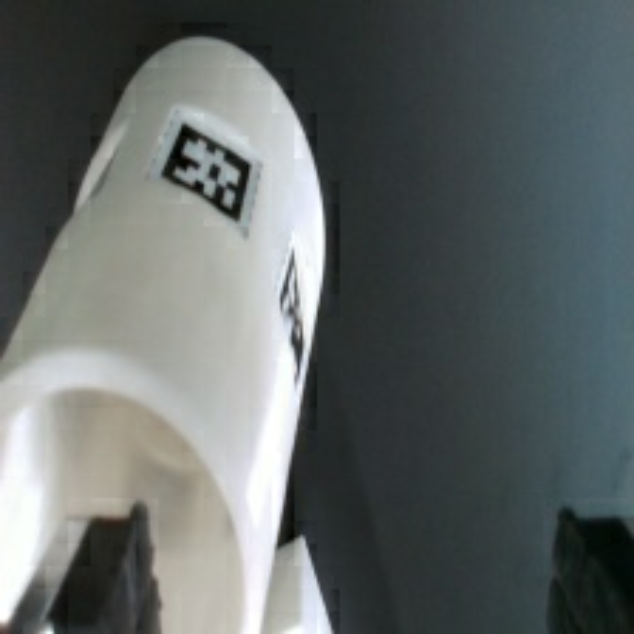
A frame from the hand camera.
> Of point [185, 281] and point [397, 468], which is a longer way from the camera?
point [397, 468]
> In terms of depth, which comes first from the camera: point [233, 154] or point [496, 123]?
point [233, 154]
> From where this photo was taken, how far away is point [471, 298]? I need it in centimeters.
18.8
> Which has more distance from the camera: point [179, 171] or point [315, 493]?
point [315, 493]
> Estimate the true distance between point [471, 298] and point [397, 468]. I need it in centimeters.
5.6
> how far point [185, 281] from point [179, 171]
I need it in centimeters.
2.7
